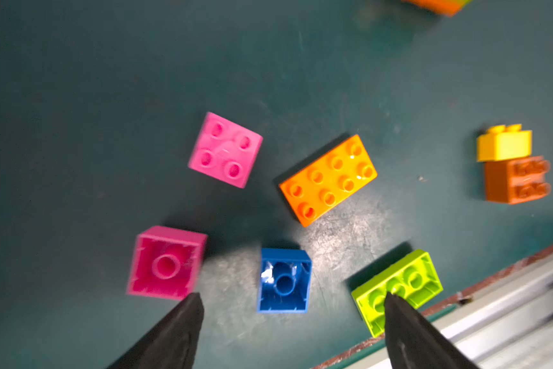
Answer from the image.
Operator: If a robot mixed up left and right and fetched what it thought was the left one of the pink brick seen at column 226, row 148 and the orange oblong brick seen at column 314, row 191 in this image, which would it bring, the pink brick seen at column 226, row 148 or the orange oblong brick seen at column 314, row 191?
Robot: the orange oblong brick
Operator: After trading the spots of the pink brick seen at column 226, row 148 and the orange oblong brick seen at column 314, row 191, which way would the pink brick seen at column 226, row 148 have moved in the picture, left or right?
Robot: right
